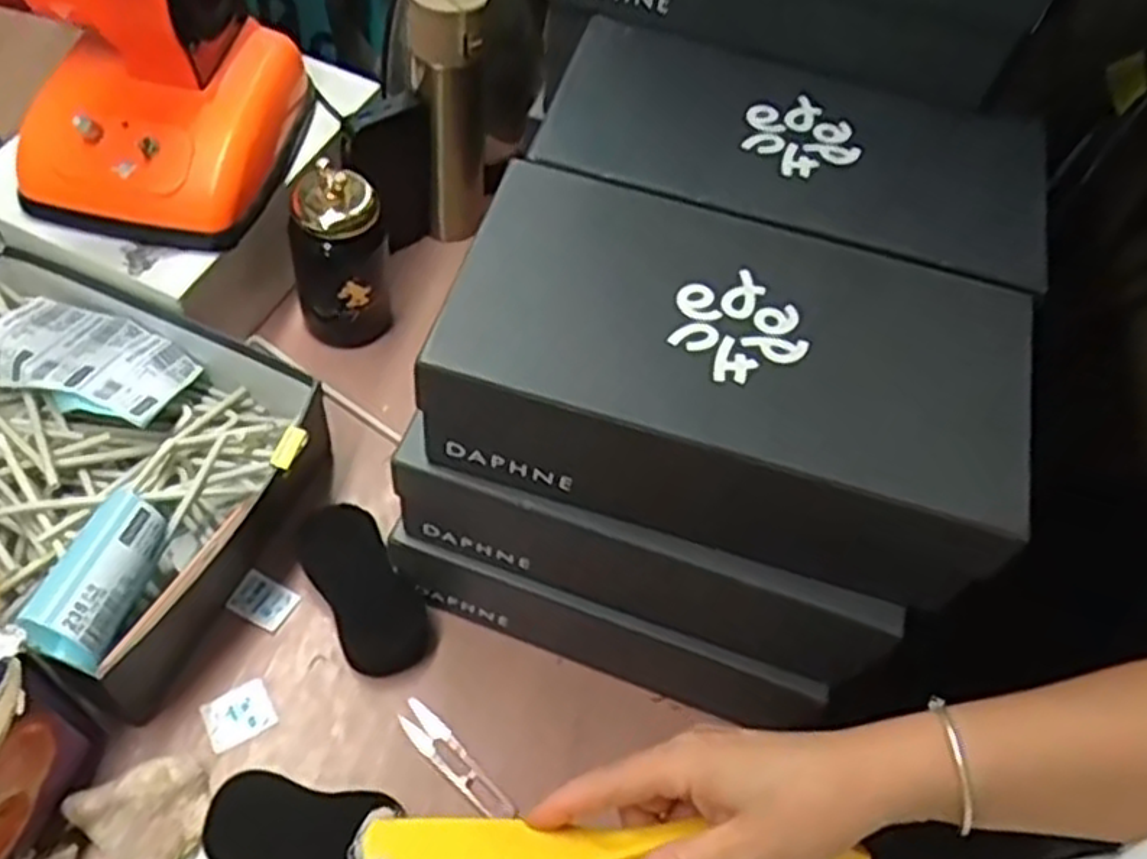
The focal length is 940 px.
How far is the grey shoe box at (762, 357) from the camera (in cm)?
51.5
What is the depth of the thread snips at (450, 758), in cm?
63.4
